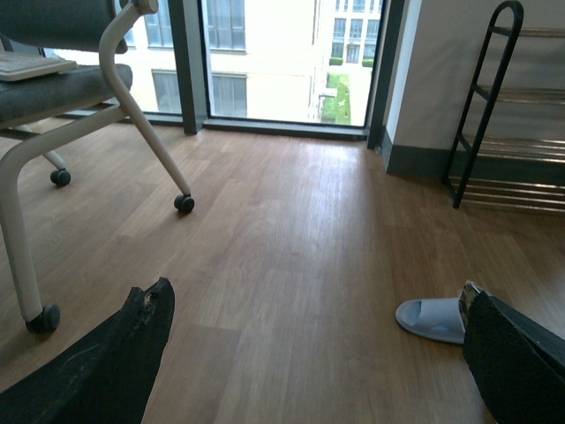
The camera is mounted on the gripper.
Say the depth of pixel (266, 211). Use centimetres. About 105.7 centimetres.
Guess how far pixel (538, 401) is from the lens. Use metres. About 0.073 metres.
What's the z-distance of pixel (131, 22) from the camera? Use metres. About 0.676 metres.
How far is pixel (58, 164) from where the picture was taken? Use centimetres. About 117.2 centimetres.
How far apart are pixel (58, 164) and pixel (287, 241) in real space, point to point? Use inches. About 32.9 inches.
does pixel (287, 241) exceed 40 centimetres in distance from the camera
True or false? True.
